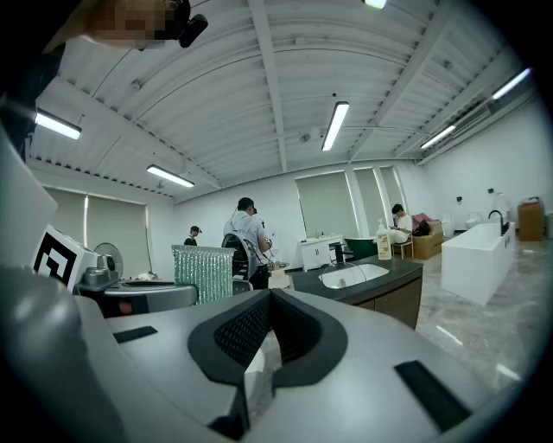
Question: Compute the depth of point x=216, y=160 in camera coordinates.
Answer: 2.38 m

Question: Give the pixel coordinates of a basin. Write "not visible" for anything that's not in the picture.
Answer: x=354, y=275

